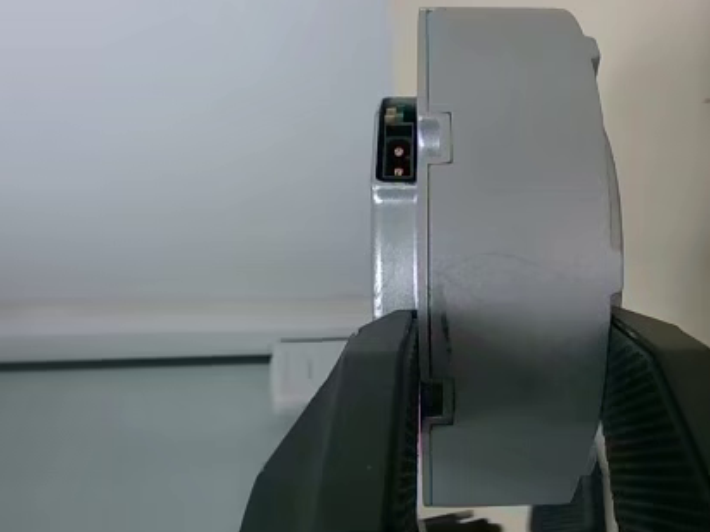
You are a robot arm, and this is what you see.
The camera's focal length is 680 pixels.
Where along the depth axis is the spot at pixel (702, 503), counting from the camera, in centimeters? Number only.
6.1
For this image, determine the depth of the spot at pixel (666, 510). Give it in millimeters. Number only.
69
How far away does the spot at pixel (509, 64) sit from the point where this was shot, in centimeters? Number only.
10.3
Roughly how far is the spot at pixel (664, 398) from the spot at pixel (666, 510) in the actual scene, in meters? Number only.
0.012
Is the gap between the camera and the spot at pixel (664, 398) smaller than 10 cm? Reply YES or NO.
YES
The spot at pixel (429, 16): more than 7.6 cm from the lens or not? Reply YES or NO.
YES
